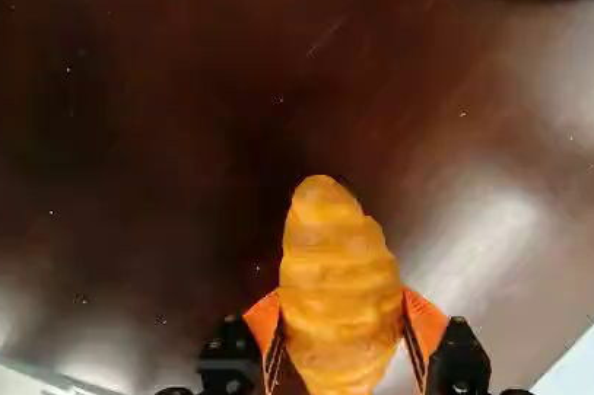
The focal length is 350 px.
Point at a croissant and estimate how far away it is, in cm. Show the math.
Position in the image: (337, 283)
Edges: (279, 299), (400, 299)
Size in pixels = 400 - 279 = 121 px
True size ≈ 5.8 cm
Depth = focal length · true size / size in pixels = 350 · 5.8 / 121 = 16.8 cm
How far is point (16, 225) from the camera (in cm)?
15.7
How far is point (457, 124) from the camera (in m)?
0.173
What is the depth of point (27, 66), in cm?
13.4
